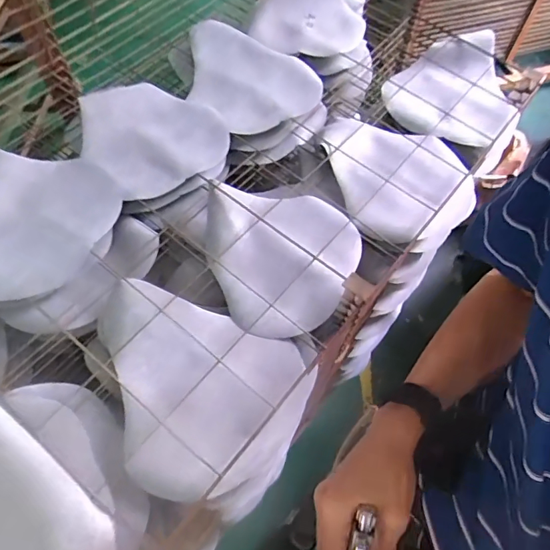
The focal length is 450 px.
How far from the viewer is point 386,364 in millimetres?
1605

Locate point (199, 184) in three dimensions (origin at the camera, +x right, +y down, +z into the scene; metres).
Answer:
(-0.120, -0.145, 0.716)

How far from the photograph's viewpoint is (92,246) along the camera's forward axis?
634mm

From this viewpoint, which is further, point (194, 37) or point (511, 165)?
point (511, 165)

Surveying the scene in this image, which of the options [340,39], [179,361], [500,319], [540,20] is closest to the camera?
[500,319]

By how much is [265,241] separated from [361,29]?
24.00 inches

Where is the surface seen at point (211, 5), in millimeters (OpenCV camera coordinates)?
(-140, -594, 983)

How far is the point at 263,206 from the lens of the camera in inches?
27.77

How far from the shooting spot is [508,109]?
0.85 m

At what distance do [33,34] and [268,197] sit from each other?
47.6cm

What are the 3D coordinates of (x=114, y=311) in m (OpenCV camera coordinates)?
(-0.229, 0.052, 0.638)

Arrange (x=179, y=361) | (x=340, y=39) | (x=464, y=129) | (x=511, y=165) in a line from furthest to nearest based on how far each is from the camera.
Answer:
(x=511, y=165)
(x=340, y=39)
(x=464, y=129)
(x=179, y=361)

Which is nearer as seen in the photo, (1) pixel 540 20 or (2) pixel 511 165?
(2) pixel 511 165

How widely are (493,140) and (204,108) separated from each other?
1.696ft

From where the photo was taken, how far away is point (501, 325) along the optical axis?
17.52 inches

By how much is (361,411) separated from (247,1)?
4.117ft

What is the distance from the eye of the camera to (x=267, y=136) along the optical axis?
783mm

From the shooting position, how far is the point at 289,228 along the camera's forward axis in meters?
0.68

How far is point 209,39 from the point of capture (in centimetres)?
86.8

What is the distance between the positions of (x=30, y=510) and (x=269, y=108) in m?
0.68

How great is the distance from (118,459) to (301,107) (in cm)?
62.4

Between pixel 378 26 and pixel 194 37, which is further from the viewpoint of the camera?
pixel 378 26

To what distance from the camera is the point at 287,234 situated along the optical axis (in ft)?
2.20
